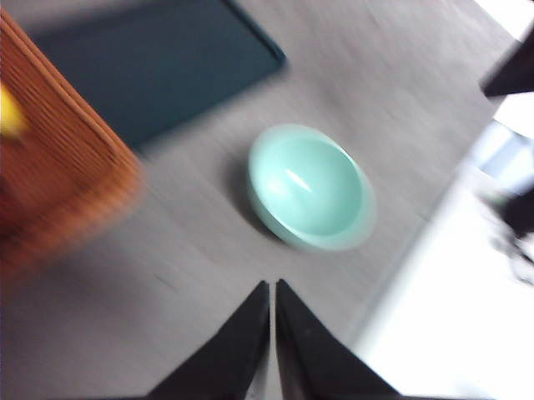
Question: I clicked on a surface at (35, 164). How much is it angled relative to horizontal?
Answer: 4°

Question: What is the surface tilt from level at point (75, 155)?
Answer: 66°

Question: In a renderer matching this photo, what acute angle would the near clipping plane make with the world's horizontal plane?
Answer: 35°

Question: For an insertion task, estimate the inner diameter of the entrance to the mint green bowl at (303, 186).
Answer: 112 millimetres

